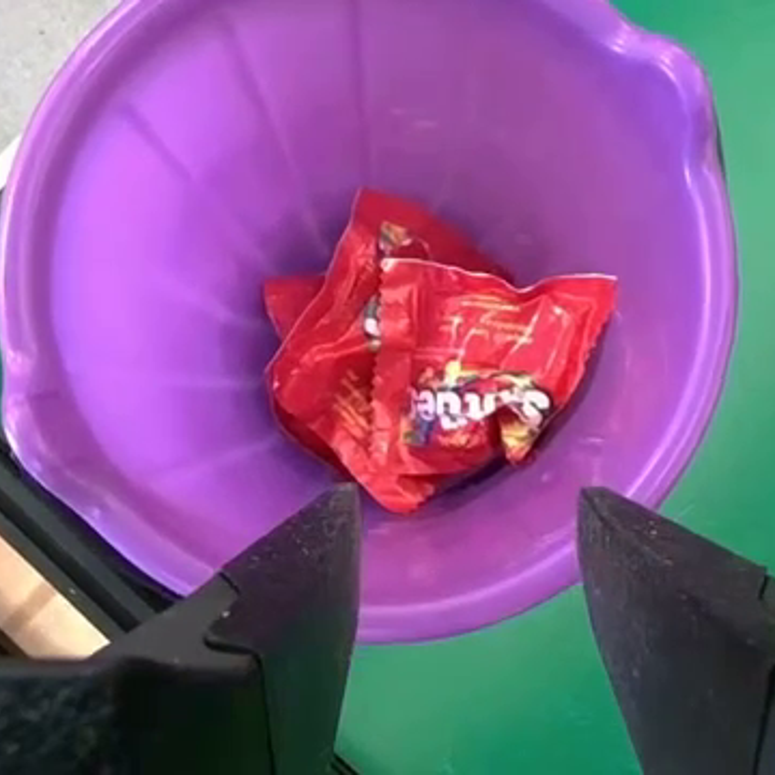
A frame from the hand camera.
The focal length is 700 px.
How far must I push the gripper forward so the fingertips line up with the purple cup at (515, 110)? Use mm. Looking down the gripper's axis, the fingertips are behind the purple cup at (515, 110) by 117mm.
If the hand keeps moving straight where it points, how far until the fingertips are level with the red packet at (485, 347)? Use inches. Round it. The approach-axis offset between the TCP and the red packet at (485, 347) is 4in.
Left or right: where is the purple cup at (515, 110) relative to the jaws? Relative to the end effector, the purple cup at (515, 110) falls on the right.
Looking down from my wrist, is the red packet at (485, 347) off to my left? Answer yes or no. No
